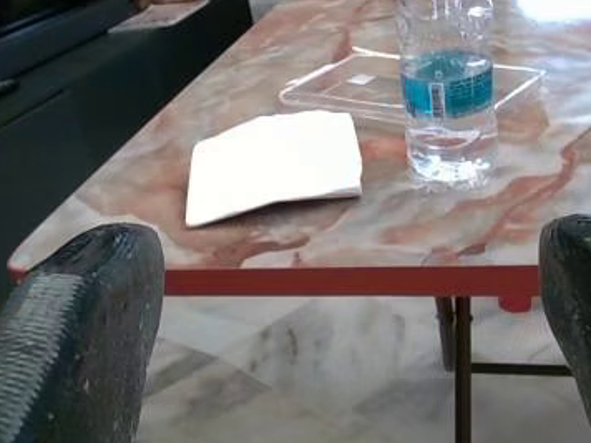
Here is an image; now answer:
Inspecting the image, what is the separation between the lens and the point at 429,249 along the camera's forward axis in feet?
1.131

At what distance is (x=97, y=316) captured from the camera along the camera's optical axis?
0.237ft

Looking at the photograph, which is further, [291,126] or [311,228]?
[291,126]

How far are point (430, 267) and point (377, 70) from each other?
1.022ft

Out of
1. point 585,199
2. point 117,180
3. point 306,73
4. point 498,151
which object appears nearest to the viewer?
point 585,199

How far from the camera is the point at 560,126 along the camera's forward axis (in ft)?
1.450

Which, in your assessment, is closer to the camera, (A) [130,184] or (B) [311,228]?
(B) [311,228]

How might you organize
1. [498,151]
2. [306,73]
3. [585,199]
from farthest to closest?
[306,73], [498,151], [585,199]

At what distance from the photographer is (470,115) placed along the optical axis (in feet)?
1.232

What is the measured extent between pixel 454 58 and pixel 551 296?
28.4cm

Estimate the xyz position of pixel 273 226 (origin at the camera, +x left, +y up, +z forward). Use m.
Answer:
(0.014, -0.003, 0.392)

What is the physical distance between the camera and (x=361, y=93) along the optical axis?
0.558 metres

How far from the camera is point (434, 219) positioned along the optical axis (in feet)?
1.213

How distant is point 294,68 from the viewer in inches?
26.34

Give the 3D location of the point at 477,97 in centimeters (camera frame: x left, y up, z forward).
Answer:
(-10.1, 7.0, 37.3)

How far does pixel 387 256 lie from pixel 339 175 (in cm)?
7.8

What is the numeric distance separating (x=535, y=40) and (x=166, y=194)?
36.9 centimetres

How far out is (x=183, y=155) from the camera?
0.519 metres

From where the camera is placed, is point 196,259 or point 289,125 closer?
point 196,259

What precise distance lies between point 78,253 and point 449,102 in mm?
315

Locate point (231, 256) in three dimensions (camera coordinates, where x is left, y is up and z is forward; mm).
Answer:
(36, -19, 374)

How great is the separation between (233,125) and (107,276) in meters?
0.486

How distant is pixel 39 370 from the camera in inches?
2.44
